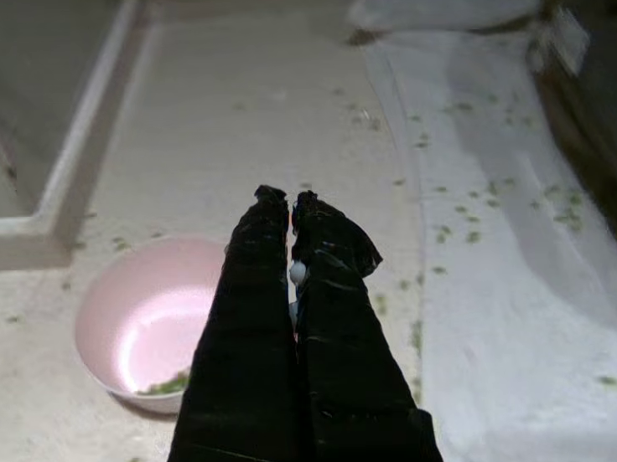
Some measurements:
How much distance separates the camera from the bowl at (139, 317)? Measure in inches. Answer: 14.7 inches
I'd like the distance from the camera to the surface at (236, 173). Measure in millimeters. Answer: 488 millimeters
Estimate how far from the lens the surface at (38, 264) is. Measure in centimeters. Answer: 40.7 centimeters
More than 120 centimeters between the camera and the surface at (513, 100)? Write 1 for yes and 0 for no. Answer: 0
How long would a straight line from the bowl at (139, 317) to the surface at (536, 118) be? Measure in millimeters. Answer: 382 millimeters
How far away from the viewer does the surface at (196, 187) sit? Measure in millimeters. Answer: 476 millimeters
